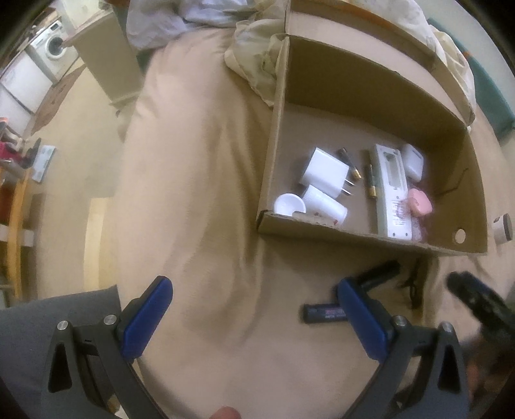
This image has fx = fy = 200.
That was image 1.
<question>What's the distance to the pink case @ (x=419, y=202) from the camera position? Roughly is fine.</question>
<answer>That's 179mm.</answer>
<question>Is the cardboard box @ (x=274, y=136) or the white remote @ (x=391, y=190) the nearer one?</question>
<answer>Looks like the cardboard box.</answer>
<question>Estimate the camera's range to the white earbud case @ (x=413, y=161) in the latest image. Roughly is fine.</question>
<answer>Close to 206mm.</answer>
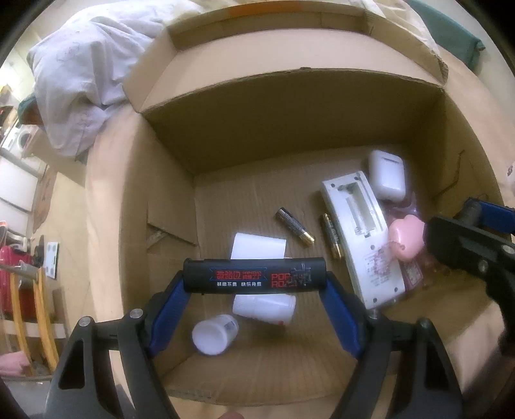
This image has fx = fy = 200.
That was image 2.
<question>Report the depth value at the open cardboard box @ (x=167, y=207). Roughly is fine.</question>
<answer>It's roughly 144mm from the lens.</answer>
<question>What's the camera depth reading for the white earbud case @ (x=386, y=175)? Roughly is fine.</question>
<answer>163mm from the camera.</answer>
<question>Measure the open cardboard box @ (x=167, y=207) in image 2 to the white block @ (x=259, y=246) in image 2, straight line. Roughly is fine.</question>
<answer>approx 79mm</answer>
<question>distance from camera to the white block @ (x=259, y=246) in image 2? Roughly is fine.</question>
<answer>157mm, roughly.</answer>
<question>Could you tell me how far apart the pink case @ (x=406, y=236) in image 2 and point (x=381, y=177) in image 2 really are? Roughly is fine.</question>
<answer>They're about 63mm apart.</answer>
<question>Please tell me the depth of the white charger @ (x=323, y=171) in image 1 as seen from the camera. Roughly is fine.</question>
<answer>Somewhere near 188mm.</answer>
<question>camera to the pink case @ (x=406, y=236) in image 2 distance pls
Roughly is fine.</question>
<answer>Looks like 131mm.</answer>
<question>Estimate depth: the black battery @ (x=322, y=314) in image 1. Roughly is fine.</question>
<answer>Estimated at 174mm.</answer>
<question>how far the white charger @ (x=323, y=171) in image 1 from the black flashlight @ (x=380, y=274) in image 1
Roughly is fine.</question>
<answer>It's about 133mm.</answer>
